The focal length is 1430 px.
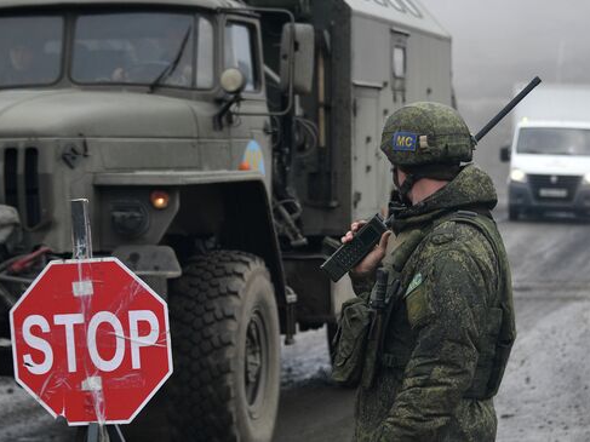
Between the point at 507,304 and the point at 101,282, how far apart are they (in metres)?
1.50

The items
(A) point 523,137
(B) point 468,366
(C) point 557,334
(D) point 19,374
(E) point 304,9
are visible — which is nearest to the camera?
(B) point 468,366

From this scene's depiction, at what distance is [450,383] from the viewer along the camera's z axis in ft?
12.3

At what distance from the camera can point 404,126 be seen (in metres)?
4.08

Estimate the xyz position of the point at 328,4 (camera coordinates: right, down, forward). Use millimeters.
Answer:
(223, -1423, 9380)

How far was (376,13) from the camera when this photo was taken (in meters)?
10.0

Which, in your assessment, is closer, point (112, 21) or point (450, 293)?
point (450, 293)

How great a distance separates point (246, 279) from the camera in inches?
298

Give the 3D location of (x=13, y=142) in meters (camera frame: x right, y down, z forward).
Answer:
(-1.39, -0.39, 7.03)

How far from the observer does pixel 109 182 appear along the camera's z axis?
23.2 ft

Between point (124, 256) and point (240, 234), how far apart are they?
4.65 feet

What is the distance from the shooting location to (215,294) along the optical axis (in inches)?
289

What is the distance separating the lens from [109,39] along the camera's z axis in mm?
8155

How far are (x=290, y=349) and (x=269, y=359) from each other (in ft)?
13.0

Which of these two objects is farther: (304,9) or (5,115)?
(304,9)

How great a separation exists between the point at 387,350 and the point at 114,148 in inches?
142

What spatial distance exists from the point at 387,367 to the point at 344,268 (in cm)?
34

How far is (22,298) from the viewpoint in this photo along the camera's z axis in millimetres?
4915

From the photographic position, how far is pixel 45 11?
26.9 feet

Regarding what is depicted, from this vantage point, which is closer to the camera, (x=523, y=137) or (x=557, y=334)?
(x=557, y=334)

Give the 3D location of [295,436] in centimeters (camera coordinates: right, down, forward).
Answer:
(0, 125, 831)

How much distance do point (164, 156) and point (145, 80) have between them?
2.02 feet

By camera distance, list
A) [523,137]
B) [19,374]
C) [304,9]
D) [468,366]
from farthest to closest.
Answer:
[523,137] → [304,9] → [19,374] → [468,366]
